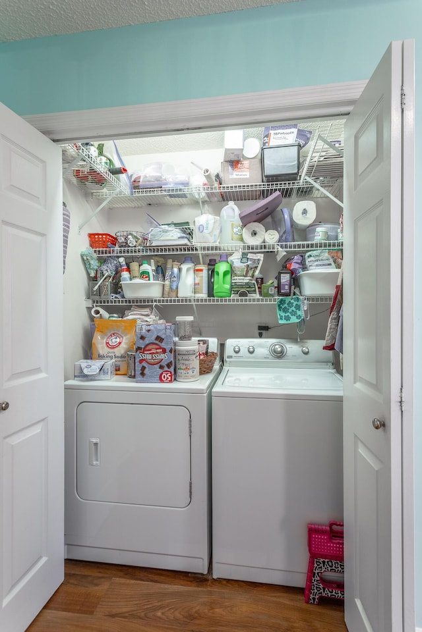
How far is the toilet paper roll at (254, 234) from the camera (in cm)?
224.8
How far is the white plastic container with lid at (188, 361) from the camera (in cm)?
177.5
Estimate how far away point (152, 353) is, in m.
1.757
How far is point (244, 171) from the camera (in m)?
2.188
